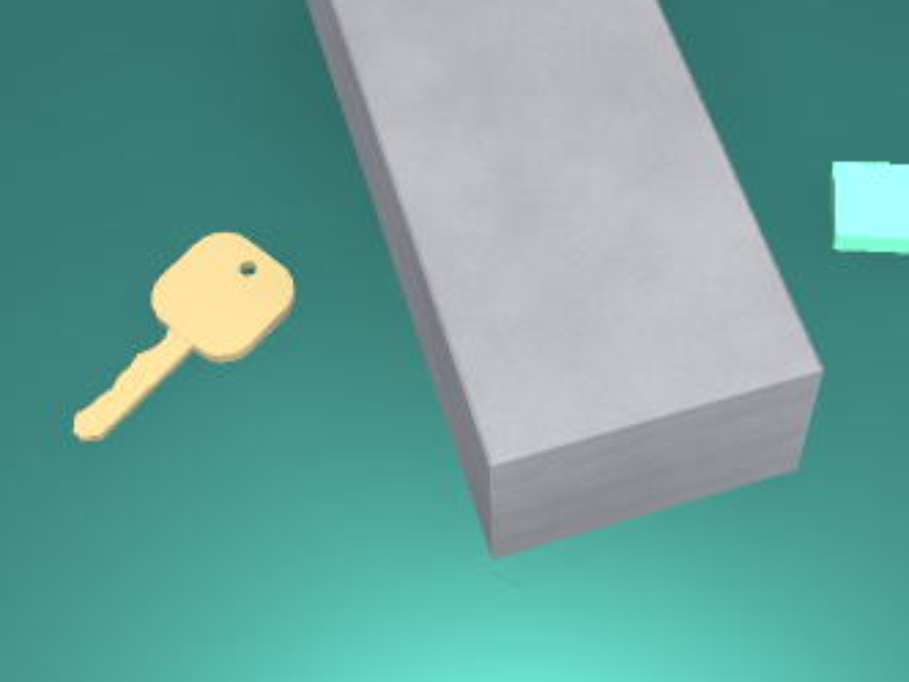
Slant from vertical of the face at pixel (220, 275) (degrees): 90
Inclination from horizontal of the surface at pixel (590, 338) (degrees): 0
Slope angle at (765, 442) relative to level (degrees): 90
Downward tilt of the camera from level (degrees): 62
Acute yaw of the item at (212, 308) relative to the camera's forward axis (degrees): 43
